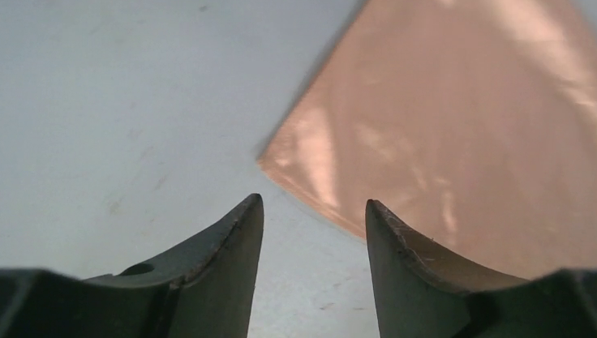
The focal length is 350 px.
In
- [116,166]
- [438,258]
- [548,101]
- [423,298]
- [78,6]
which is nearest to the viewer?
[423,298]

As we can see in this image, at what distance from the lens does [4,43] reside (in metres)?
0.183

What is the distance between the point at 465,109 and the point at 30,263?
31.4 cm

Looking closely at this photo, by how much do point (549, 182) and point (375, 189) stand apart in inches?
7.35

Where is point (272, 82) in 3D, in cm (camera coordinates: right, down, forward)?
(-1.6, -5.5, 22.3)

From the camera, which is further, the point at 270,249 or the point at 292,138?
the point at 270,249

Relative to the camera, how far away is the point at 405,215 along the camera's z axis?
0.921 feet

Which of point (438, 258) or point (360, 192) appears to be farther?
point (360, 192)

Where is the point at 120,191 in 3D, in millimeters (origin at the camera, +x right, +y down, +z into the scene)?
(-108, 14, 217)

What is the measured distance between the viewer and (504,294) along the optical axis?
4.0cm

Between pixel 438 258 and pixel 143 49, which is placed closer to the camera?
pixel 438 258

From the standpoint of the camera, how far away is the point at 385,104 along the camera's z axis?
0.814ft

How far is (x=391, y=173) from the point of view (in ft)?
0.871

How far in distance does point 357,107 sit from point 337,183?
0.057 metres

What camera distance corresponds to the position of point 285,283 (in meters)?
0.268

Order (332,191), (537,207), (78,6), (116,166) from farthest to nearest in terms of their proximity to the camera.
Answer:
1. (537,207)
2. (332,191)
3. (116,166)
4. (78,6)

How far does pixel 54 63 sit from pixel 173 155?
7.7 centimetres

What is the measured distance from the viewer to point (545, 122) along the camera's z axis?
295mm

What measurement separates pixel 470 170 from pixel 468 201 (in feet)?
0.094

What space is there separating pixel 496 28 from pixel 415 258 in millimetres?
248

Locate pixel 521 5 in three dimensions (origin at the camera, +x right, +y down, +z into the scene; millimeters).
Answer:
(171, -125, 254)

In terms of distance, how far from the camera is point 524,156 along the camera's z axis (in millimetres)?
299

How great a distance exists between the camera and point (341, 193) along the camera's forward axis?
10.15 inches
